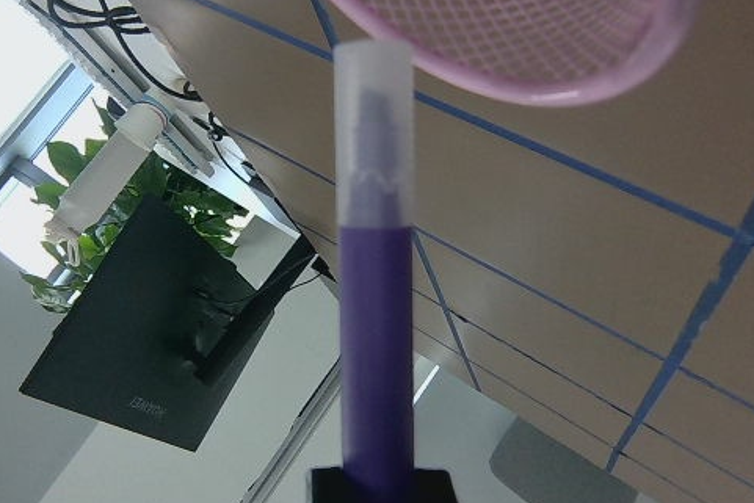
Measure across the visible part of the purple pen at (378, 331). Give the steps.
True size ≈ 1.4 cm
Endpoints: (340, 332), (410, 331)
Size in pixels = √((410 - 340)² + (332 - 331)²) = 70 px
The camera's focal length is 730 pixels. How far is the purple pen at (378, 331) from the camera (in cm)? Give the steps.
Depth = focal length · true size / size in pixels = 730 · 1.4 / 70 = 14.6 cm
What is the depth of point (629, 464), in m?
1.013
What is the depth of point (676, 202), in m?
0.351
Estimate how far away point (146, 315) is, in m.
1.096
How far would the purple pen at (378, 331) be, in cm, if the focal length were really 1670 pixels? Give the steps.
Depth = focal length · true size / size in pixels = 1670 · 1.4 / 70 = 33.4 cm
